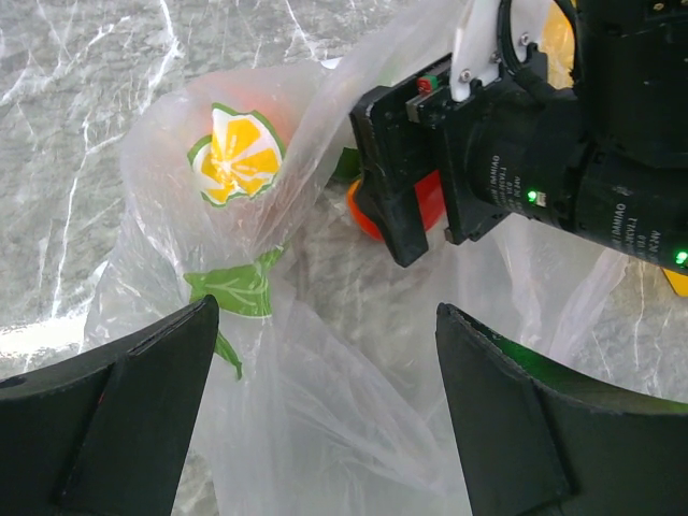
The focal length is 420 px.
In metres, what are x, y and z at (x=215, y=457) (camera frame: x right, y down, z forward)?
(-0.088, 0.137, 0.290)

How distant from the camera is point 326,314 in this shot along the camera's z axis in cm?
33.3

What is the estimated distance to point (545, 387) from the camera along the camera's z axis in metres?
0.076

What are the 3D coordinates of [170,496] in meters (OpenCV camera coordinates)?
(-0.046, 0.063, 0.112)

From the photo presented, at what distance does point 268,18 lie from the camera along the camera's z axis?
37.9cm

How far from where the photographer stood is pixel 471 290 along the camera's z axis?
14.54 inches

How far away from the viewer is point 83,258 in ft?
0.974

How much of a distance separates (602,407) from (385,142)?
155mm

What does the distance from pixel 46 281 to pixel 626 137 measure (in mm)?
337

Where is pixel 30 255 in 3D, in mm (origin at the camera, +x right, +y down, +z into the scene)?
(-217, -4, 289)

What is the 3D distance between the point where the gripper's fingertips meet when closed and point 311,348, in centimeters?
18.2

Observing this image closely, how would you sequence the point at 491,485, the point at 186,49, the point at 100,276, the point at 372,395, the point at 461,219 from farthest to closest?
1. the point at 186,49
2. the point at 372,395
3. the point at 100,276
4. the point at 461,219
5. the point at 491,485

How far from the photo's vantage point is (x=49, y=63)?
12.64 inches

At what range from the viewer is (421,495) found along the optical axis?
0.320 meters

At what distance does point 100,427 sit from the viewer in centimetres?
7.9

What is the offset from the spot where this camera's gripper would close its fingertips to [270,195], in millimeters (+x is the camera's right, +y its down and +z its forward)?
(-23, -44, 20)

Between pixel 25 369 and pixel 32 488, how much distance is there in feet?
0.868

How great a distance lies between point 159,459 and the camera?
10.4cm

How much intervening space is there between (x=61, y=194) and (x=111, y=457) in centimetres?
28.4

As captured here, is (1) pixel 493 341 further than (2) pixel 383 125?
No

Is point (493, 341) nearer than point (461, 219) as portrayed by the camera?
Yes

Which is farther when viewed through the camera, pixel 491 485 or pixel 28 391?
pixel 491 485

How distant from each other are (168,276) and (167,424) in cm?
21.5

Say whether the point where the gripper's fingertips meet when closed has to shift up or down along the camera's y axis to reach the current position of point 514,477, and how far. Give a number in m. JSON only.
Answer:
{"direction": "down", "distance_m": 0.025}

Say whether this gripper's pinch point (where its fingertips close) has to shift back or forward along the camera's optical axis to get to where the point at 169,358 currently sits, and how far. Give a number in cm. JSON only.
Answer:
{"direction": "back", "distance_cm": 4.0}

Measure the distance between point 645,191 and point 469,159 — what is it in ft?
0.252

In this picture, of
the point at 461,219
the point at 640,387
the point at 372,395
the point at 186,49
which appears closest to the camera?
the point at 461,219
